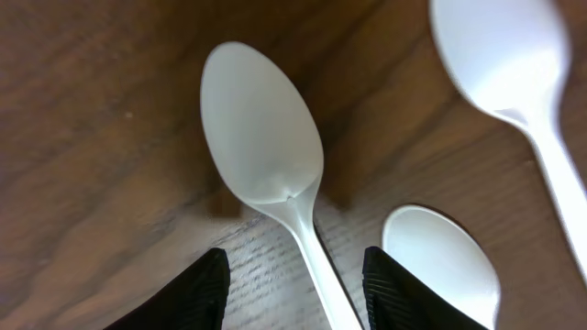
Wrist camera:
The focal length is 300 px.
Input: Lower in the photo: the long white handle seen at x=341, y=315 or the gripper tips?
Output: the long white handle seen at x=341, y=315
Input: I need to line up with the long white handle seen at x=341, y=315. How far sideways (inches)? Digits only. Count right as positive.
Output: 0.8
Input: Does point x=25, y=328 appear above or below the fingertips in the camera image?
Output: below
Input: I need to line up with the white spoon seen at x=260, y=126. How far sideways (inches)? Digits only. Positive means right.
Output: -0.4
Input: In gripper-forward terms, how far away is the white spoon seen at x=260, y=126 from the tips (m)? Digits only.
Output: 0.028
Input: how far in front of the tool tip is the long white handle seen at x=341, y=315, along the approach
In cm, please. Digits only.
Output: 1.4
